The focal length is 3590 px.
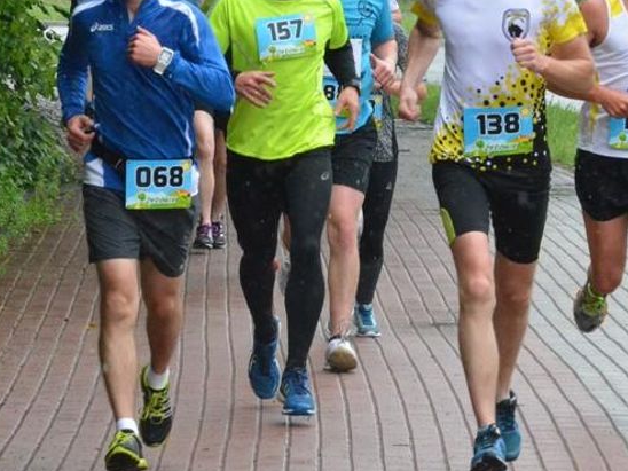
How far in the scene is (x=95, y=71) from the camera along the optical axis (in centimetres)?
1196

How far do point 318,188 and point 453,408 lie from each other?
1016mm

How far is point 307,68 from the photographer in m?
13.4

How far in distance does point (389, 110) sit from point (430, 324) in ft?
4.24

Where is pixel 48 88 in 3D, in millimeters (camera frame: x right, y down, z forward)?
(-1902, -1052, 25758)

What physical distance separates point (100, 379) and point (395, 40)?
7.36 ft

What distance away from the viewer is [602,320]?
14884 millimetres

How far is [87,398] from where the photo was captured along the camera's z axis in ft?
46.9

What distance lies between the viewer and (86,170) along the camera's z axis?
39.3 ft

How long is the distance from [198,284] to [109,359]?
7841mm

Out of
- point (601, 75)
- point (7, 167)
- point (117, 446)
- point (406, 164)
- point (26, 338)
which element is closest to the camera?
point (117, 446)

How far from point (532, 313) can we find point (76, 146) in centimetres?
612

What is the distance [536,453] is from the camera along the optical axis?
12.3 m

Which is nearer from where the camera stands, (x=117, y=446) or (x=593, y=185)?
(x=117, y=446)

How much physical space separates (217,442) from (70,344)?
3.82 meters

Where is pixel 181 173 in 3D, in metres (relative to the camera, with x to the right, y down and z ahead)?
(-0.44, -0.21, 11.94)

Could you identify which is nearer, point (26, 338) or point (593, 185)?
point (593, 185)

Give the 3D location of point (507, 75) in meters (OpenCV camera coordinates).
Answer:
(0.64, -0.53, 11.91)

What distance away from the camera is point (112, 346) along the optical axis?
11750mm

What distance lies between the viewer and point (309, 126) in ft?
43.9

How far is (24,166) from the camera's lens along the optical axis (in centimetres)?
2609

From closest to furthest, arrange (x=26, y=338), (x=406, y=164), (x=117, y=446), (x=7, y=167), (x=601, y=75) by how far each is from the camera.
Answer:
(x=117, y=446) < (x=601, y=75) < (x=26, y=338) < (x=7, y=167) < (x=406, y=164)

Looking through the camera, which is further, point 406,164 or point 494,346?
point 406,164
